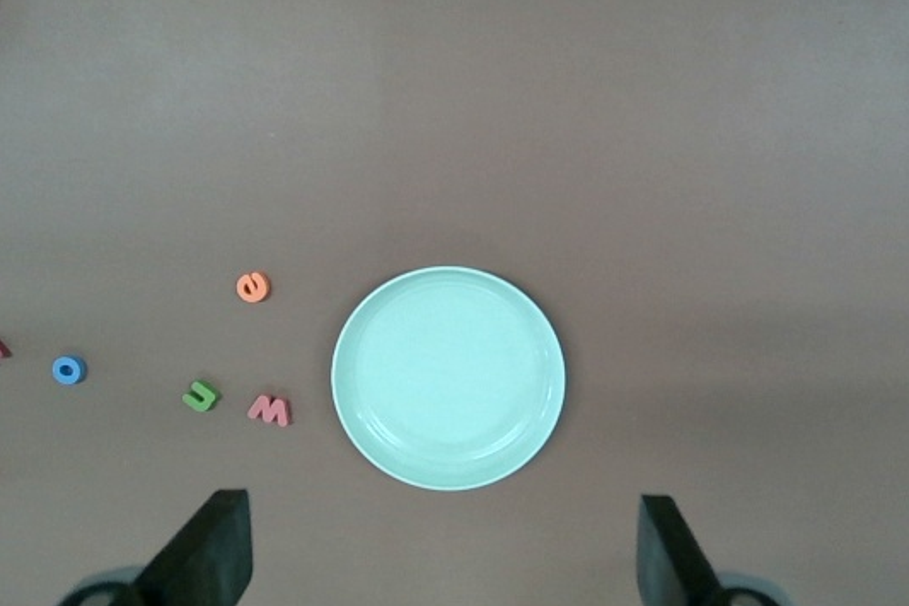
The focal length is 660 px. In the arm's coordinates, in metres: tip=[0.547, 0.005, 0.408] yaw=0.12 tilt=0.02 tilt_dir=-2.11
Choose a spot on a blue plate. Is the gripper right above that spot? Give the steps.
Blue plate: at (449, 364)
Spot straight below the gripper: (481, 278)
Gap right in the picture ≈ -0.030 m
Gap up in the picture ≈ -0.078 m
Picture right, in the arm's axes = (cos(yaw), sin(yaw)) = (cos(0.12), sin(0.12)) = (0.993, 0.120)
Picture up, in the arm's axes = (-sin(yaw), cos(yaw)) = (-0.120, 0.993)
Move = gap right × picture right + gap up × picture up = -0.030 × (0.993, 0.120) + (-0.078) × (-0.120, 0.993) = (-0.020, -0.081) m
New position = tip + move = (0.547, 0.005) + (-0.020, -0.081) = (0.527, -0.076) m
Distance to move = √((-0.020)² + (-0.081)²) = 0.083 m
Lined up (within 0.02 m)? 0.083 ≥ 0.02, so no
